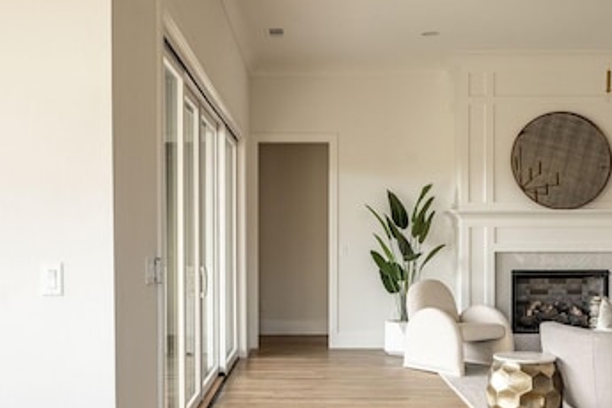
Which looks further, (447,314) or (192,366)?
(447,314)

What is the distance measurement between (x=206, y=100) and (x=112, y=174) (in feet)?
8.75

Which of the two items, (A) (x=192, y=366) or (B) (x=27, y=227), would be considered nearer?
(B) (x=27, y=227)

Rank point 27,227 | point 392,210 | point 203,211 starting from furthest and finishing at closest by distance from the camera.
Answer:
1. point 392,210
2. point 203,211
3. point 27,227

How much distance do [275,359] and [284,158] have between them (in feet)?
10.1

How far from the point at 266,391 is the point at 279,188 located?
13.1 feet

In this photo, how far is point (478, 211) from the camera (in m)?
6.66

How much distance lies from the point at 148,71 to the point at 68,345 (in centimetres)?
111

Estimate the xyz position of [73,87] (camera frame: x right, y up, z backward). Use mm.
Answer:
(-743, 368, -2164)

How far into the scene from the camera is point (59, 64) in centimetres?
217

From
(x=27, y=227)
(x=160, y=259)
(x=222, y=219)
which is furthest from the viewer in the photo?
(x=222, y=219)

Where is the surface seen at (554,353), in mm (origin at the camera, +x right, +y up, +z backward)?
(1509, -913, -3966)

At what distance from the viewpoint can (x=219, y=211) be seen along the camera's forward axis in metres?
5.81

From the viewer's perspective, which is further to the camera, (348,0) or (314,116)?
(314,116)

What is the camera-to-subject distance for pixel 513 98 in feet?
22.5

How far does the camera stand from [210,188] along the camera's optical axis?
213 inches

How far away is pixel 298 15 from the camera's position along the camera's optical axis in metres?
5.69

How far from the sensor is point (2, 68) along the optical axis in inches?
85.3

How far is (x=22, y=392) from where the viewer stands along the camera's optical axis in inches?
83.1

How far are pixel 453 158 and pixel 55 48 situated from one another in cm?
552

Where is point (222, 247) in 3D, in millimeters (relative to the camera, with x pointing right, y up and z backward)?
(-735, -390, -5854)

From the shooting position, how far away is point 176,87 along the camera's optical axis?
12.0ft

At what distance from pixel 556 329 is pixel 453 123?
11.5 ft
